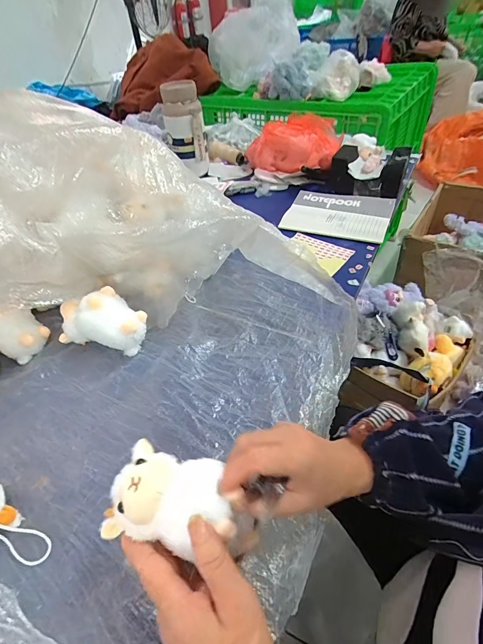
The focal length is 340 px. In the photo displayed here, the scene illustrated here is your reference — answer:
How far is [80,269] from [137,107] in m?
0.956

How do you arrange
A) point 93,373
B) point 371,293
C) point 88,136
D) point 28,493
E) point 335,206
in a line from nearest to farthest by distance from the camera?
point 28,493 → point 88,136 → point 93,373 → point 335,206 → point 371,293

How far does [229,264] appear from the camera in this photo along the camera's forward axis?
0.569 meters

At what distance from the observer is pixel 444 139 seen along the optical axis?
2062 millimetres

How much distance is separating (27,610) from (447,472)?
369mm

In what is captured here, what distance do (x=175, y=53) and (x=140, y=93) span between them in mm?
160

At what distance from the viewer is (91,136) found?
394 millimetres

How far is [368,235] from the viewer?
616 mm

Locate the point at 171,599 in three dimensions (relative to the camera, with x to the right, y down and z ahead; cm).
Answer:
(-4.5, 17.6, 21.6)

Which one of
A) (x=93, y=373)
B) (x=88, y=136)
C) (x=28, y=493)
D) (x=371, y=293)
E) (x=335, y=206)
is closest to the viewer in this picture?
(x=28, y=493)

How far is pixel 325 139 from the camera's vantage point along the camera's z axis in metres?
0.789

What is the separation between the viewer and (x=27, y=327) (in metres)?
0.448

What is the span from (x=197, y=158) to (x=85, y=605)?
2.782ft

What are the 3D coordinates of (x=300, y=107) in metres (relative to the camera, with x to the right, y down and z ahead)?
(0.172, -0.620, 0.981)

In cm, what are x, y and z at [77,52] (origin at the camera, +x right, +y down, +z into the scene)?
(-101.4, -167.1, 210.5)

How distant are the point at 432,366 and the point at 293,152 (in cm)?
58.0

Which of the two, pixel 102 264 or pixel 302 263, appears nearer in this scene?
pixel 302 263

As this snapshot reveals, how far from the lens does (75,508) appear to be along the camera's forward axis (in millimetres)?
328

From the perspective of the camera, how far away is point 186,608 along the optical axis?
8.34 inches

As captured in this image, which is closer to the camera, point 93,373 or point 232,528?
point 232,528

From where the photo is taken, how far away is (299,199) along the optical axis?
0.731 meters

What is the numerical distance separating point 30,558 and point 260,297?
15.28 inches

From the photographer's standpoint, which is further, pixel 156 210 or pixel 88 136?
pixel 156 210
